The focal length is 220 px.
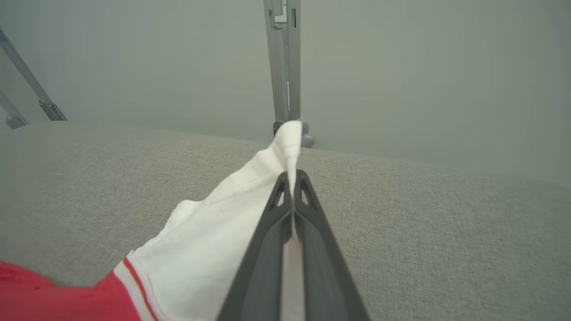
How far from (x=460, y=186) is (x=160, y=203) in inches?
14.23

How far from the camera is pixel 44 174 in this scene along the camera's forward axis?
296 millimetres

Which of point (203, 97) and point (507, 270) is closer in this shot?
point (507, 270)

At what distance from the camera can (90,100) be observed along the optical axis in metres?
0.739

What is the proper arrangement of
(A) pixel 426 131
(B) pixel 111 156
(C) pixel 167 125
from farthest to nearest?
(C) pixel 167 125 → (A) pixel 426 131 → (B) pixel 111 156

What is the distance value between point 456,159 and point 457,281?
1.627 feet

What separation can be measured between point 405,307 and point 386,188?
0.132 meters

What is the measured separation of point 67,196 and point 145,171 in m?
0.090

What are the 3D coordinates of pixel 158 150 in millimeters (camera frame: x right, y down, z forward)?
(-193, -12, 342)

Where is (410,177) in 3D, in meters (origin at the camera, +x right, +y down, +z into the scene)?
(0.165, 0.024, 0.283)

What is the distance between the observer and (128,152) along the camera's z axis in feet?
1.109

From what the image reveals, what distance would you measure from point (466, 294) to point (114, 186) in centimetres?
38.4

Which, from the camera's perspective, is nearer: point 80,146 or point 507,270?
point 507,270

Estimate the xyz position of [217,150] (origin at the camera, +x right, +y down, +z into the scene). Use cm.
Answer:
(-10.1, -1.3, 34.0)

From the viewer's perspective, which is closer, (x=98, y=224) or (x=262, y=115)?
(x=98, y=224)

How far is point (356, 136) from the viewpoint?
0.600m

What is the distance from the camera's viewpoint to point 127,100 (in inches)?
27.53

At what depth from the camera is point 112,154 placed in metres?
0.334

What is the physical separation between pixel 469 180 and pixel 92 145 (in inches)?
22.18

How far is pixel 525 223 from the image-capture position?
0.225m

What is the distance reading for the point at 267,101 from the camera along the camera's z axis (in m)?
0.599

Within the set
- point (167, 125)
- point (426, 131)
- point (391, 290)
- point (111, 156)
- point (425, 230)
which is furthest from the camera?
point (167, 125)

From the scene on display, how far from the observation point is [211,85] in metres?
0.606
